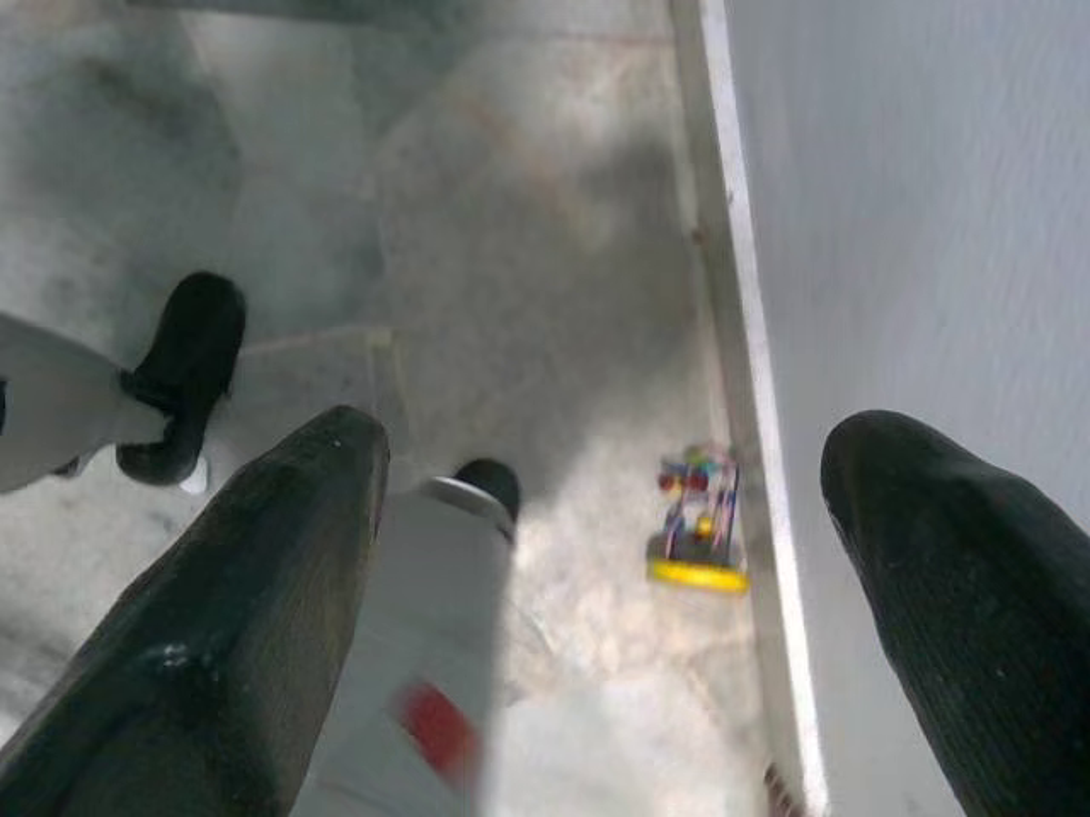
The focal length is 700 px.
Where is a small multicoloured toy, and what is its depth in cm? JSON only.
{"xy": [690, 554], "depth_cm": 63.9}
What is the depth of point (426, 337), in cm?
64.1
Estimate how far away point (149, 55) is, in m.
0.63
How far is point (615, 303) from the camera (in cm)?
64.6
